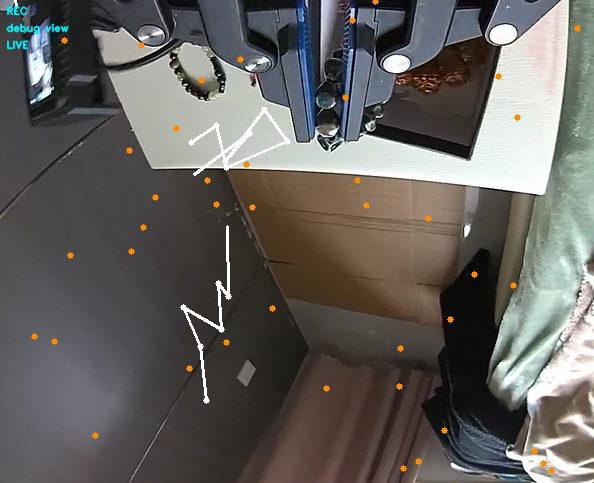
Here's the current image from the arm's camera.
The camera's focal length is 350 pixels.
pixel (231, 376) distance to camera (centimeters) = 118.9
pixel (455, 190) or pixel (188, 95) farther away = pixel (455, 190)
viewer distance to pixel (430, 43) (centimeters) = 6.6
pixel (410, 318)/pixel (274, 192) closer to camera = pixel (274, 192)
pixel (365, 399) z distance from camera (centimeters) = 138.7
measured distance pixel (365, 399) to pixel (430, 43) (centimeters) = 153.8
